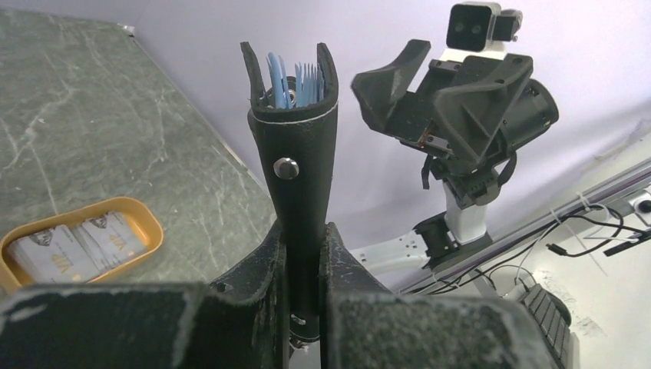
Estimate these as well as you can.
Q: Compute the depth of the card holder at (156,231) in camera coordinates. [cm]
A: 52.5 centimeters
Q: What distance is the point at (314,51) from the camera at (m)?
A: 0.758 meters
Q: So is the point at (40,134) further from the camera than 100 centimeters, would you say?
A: No
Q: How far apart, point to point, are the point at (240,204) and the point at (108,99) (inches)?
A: 13.3 inches
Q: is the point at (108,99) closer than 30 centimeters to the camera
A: No
